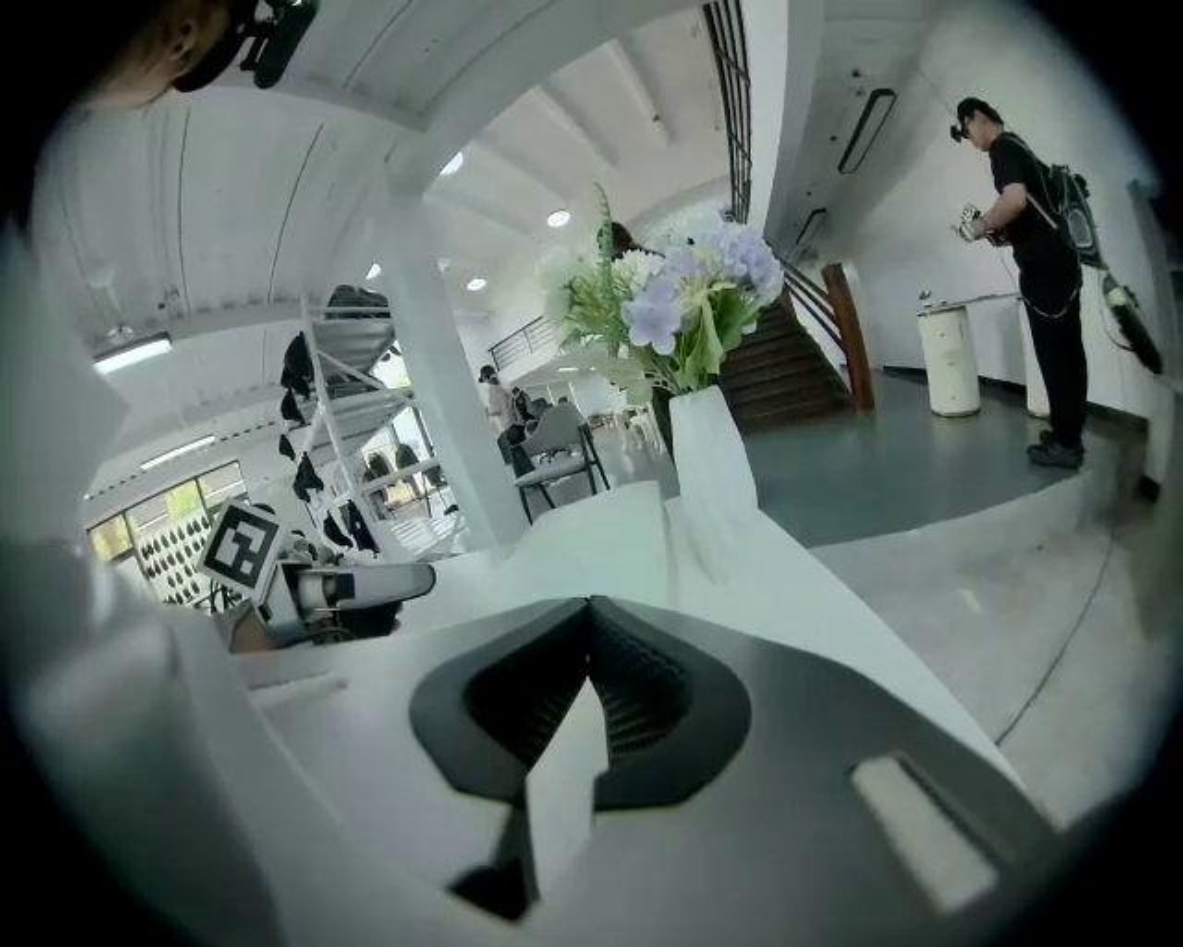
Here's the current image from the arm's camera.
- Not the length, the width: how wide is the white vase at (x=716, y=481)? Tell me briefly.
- Roughly 7.0 centimeters.
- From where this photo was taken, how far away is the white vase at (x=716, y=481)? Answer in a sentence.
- It's roughly 25.2 centimeters from the lens.
